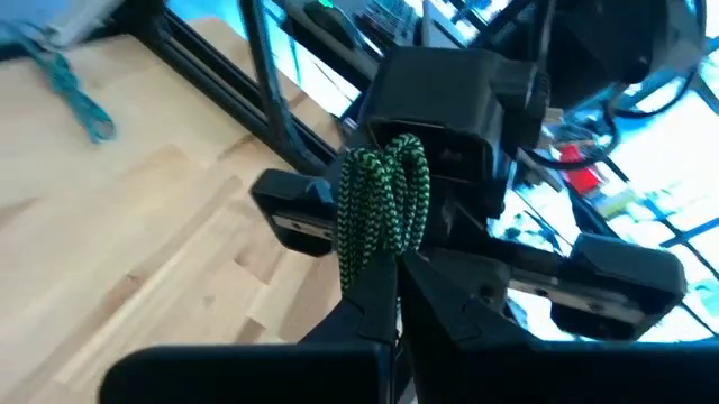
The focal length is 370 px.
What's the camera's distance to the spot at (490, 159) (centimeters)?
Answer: 13.5 cm
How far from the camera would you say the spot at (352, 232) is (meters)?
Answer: 0.109 m
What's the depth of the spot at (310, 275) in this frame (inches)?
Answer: 16.4 in
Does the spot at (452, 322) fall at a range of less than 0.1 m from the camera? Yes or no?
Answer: yes
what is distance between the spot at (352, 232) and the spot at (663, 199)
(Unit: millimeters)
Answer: 3901 mm
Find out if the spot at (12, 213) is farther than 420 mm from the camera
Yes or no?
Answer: no
